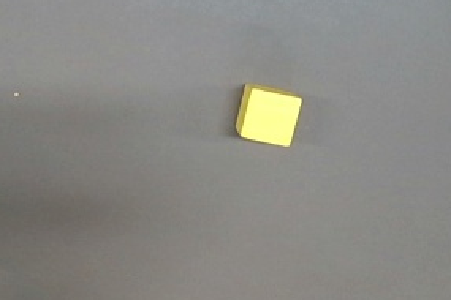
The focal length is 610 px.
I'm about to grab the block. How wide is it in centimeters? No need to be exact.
My estimate is 6 centimeters.

